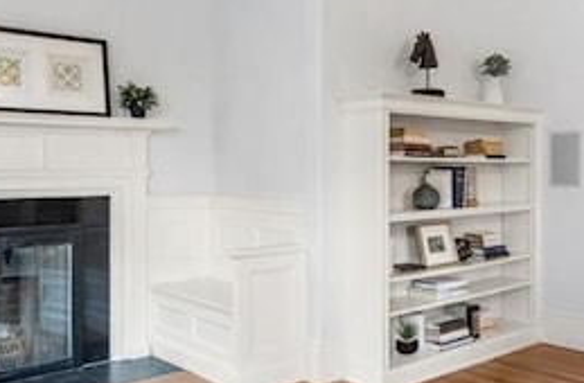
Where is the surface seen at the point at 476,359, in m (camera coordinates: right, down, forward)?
(1.06, 0.95, 3.88)

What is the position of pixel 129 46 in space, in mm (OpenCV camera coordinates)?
(-948, -874, 4246)

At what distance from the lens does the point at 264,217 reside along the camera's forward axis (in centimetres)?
404

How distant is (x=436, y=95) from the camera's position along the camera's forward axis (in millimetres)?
3811

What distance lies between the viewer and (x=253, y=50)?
4188mm

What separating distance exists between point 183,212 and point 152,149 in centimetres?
44

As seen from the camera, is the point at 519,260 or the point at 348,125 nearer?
the point at 348,125

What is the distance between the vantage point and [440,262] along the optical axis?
3861 millimetres

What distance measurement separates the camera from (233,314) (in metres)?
3.48

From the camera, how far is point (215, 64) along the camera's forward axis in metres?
4.56

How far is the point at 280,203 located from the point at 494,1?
194 cm

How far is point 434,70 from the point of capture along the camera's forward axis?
13.2ft

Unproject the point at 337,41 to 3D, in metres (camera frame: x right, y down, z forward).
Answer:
(0.25, -0.78, 3.58)

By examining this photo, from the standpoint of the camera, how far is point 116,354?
13.7 feet

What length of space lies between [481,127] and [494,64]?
42 centimetres

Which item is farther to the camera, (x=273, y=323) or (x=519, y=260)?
(x=519, y=260)

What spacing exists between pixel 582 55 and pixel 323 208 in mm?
1882

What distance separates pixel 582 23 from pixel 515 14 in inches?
18.8

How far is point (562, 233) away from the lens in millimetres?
4189

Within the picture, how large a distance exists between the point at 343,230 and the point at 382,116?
0.63m
